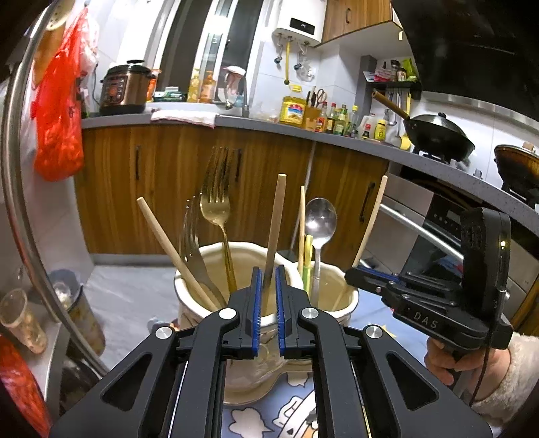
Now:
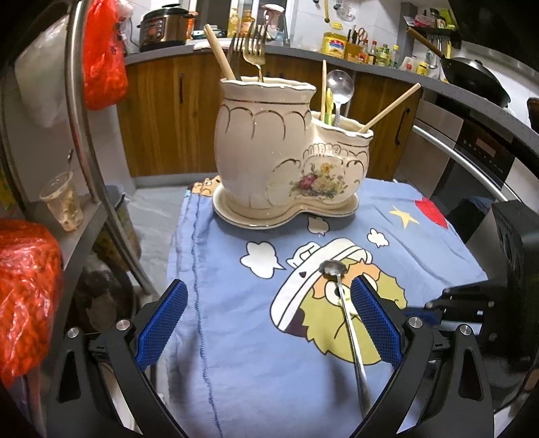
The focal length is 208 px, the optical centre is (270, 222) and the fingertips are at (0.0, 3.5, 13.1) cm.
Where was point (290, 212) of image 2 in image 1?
[270, 378]
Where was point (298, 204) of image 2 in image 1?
[278, 370]
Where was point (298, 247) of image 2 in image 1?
[282, 406]
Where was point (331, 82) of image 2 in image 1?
[312, 225]
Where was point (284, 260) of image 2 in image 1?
[270, 422]
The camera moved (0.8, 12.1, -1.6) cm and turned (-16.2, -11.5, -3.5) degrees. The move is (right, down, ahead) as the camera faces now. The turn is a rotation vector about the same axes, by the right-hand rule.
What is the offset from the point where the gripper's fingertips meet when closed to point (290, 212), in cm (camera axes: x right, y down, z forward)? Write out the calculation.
Match in image 1: (270, 378)
Lens distortion: too large to triangulate
Depth by eye ≈ 22.5 cm
Right of the camera = (x − centre x) × depth / focal length = (290 − 270) × 22.5 / 208 = 2.2 cm
Down from the camera = (y − centre y) × depth / focal length = (212 − 222) × 22.5 / 208 = -1.1 cm
Offset = (right, down, depth) − fingertips = (2.2, -1.1, 22.5) − (0.0, 3.5, 13.1) = (2.2, -4.6, 9.4) cm
Between the fingers? no
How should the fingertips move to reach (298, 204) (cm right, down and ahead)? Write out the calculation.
Match in image 1: (278, 370)
Lens distortion: too large to triangulate
Depth by eye ≈ 23.1 cm
Right of the camera = (x − centre x) × depth / focal length = (298 − 270) × 23.1 / 208 = 3.1 cm
Down from the camera = (y − centre y) × depth / focal length = (204 − 222) × 23.1 / 208 = -2.0 cm
Offset = (right, down, depth) − fingertips = (3.1, -2.0, 23.1) − (0.0, 3.5, 13.1) = (3.1, -5.5, 10.0) cm
Between the fingers? no
